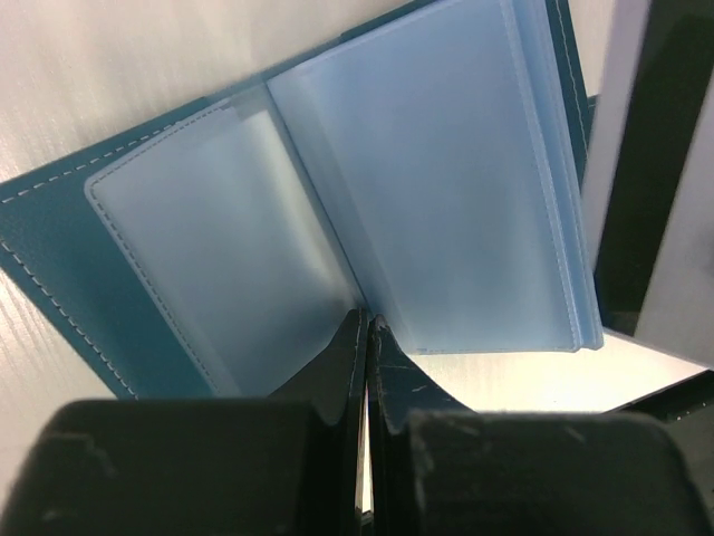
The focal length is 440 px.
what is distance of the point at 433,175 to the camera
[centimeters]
10.9
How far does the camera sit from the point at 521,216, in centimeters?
10.6
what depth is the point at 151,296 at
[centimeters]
11.8
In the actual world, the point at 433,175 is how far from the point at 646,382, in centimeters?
18.5
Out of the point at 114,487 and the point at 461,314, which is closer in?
point at 114,487
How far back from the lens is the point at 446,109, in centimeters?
10.0
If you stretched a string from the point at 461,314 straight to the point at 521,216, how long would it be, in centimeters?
3.6
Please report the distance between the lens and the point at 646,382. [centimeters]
21.8
